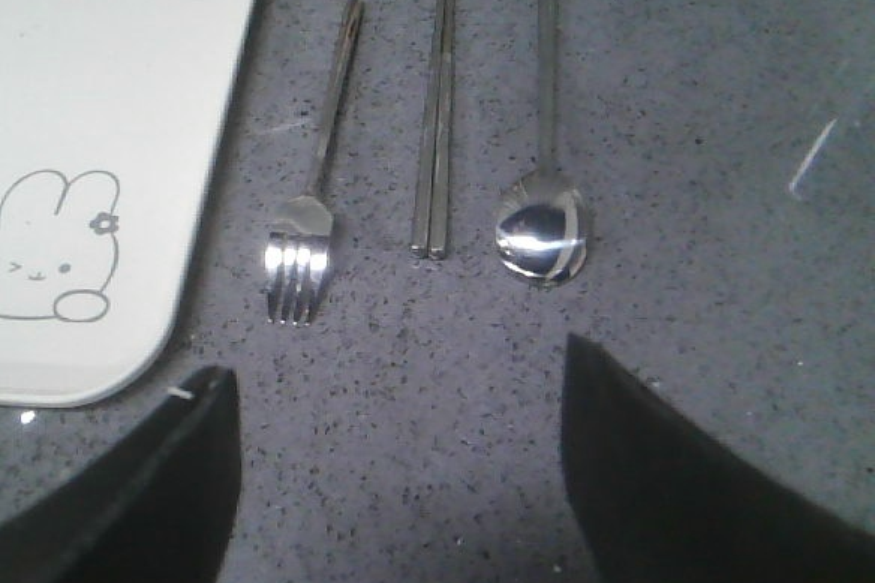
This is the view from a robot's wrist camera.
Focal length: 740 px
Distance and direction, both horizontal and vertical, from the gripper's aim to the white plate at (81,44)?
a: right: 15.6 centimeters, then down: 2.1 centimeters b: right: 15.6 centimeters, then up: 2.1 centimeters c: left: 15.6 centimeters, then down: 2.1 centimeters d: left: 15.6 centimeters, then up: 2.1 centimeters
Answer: d
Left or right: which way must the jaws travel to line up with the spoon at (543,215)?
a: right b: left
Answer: a
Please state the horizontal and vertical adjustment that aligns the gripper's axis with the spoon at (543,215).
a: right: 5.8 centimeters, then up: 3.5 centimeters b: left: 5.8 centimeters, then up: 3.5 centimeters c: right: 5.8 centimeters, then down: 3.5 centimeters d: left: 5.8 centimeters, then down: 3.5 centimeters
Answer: c
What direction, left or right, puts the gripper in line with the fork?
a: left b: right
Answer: a
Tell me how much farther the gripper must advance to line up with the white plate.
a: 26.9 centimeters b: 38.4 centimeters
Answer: a
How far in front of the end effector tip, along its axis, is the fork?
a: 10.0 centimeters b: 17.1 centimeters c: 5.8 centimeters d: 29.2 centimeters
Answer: b
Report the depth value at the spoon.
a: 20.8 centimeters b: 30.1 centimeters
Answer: b
